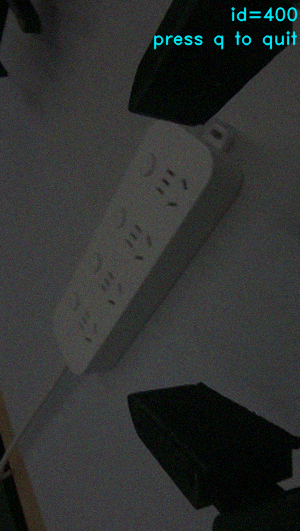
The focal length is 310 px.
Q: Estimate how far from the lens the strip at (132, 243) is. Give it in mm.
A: around 215 millimetres
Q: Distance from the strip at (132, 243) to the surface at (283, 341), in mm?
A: around 113 millimetres
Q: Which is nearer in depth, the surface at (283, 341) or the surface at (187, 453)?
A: the surface at (187, 453)
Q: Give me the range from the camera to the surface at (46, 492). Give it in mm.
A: around 345 millimetres
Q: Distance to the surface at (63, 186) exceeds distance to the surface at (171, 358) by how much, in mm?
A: around 128 millimetres
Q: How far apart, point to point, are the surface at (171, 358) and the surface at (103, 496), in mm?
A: around 159 millimetres
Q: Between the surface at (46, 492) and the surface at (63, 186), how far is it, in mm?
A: around 346 millimetres
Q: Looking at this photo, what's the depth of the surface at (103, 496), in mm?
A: around 273 millimetres
